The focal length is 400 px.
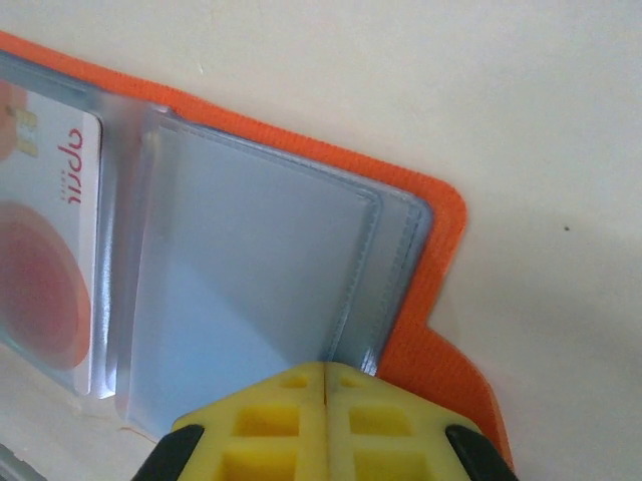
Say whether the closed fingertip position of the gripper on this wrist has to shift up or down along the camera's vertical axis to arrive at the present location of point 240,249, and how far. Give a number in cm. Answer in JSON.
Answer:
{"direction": "up", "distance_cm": 3.2}

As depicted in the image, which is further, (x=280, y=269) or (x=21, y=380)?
(x=21, y=380)

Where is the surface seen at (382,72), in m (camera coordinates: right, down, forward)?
(0.012, -0.032, 0.074)

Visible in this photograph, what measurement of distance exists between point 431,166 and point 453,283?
24 mm

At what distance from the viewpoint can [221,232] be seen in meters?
0.09

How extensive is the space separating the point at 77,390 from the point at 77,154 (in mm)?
76

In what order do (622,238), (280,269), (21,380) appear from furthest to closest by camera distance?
(21,380) → (280,269) → (622,238)

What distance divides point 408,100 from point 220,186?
45 millimetres

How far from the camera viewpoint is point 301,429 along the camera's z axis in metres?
0.06

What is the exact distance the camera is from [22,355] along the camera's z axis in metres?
0.14

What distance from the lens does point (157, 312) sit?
0.11m

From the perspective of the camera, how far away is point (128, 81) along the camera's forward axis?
98mm

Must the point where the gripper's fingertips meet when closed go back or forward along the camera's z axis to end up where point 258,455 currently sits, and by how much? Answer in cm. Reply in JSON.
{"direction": "back", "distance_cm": 3.5}

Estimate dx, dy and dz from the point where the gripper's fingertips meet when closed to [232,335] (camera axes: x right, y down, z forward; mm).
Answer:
(-23, -10, 4)

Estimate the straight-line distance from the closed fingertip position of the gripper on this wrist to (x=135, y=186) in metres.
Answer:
0.07

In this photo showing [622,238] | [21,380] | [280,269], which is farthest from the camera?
[21,380]

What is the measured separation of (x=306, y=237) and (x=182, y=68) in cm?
5.1

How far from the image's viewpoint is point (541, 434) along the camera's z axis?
0.260 feet

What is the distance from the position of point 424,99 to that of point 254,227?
44 mm

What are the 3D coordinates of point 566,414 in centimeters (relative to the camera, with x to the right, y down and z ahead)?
(4.8, 3.4, 7.6)

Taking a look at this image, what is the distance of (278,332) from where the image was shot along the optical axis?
3.63 inches

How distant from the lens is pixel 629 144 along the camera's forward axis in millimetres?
62

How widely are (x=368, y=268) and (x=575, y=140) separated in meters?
0.04

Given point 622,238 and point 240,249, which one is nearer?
point 622,238

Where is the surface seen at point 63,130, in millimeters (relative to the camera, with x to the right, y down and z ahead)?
(-63, -27, 96)

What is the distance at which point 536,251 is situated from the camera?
7.1 cm
